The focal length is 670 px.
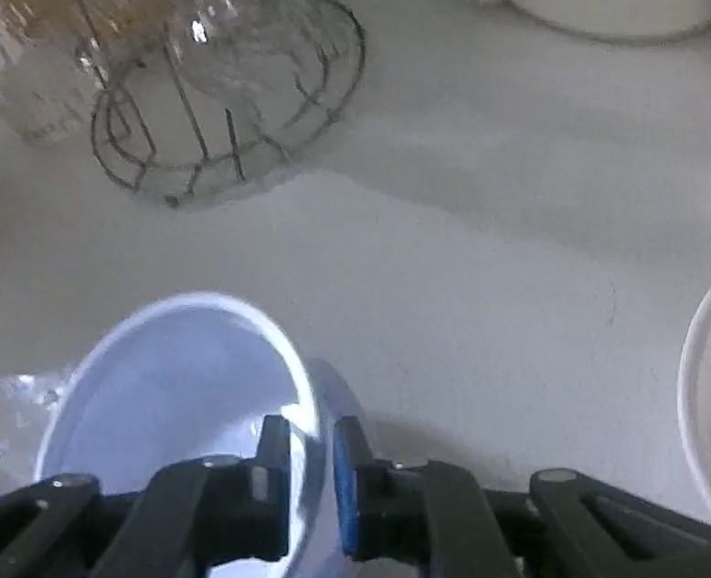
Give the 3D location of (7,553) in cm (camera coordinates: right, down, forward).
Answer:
(-3.9, 3.1, 6.6)

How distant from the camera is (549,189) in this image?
0.943ft

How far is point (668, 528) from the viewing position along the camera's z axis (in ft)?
0.26

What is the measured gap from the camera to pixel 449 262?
0.924 ft

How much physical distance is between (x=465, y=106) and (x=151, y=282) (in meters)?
0.18

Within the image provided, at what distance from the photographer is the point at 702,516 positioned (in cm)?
20.6

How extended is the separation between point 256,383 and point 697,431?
13.1 cm

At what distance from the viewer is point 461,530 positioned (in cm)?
8.0

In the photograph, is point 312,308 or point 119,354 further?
point 312,308

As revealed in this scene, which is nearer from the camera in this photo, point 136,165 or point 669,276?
point 669,276

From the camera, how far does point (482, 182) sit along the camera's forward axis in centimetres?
29.8

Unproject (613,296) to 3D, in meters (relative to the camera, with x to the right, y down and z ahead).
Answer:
(0.103, 0.004, 0.256)

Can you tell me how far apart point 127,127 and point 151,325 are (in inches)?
9.44

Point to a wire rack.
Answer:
(229, 117)

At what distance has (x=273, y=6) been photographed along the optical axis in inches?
10.33

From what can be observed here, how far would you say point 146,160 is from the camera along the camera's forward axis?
0.36 m

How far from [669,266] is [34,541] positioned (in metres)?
0.25

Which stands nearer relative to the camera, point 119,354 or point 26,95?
point 119,354

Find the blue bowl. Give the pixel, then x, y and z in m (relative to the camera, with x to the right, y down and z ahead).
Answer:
(184, 382), at (-0.046, 0.026, 0.179)
